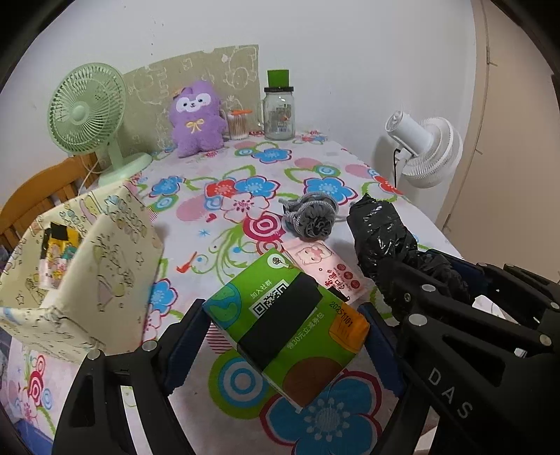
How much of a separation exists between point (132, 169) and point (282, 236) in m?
0.447

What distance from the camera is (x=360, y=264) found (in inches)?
5.71

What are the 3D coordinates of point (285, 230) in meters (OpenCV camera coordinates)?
(0.003, -0.017, 0.247)

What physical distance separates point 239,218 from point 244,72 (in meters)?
0.496

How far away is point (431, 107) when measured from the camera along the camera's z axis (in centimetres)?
63.0

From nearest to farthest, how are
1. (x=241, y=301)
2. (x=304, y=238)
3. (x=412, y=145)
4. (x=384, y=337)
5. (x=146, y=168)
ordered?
1. (x=384, y=337)
2. (x=241, y=301)
3. (x=304, y=238)
4. (x=146, y=168)
5. (x=412, y=145)

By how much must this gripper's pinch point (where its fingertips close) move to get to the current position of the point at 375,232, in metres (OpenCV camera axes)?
(0.062, -0.043, 0.003)

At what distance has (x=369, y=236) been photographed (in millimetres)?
134

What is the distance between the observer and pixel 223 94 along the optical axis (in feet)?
1.606

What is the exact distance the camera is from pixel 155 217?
278 millimetres

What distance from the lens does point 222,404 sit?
0.118 meters

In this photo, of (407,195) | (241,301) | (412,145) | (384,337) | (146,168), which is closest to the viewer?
(384,337)

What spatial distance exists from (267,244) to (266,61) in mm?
566

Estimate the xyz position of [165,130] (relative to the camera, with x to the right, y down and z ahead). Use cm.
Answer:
(-34.8, -33.9, 50.7)

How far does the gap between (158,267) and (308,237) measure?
0.554 feet

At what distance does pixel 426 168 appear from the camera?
21.40 inches

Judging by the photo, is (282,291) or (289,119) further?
(289,119)

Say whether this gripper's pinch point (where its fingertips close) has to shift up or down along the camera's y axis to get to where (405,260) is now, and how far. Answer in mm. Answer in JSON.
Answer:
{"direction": "up", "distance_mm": 25}

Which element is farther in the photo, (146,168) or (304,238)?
(146,168)

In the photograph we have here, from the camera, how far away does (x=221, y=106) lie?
0.513 meters

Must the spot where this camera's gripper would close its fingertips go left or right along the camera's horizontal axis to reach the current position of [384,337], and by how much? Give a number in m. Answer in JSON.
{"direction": "right", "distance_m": 0.044}

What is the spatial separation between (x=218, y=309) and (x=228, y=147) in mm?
469

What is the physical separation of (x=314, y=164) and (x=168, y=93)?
1.560ft

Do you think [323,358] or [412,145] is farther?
[412,145]

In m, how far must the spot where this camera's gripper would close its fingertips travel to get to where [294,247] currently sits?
0.096

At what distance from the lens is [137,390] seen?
0.148ft

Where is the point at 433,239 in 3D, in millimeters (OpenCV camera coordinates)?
(197, -6, 231)
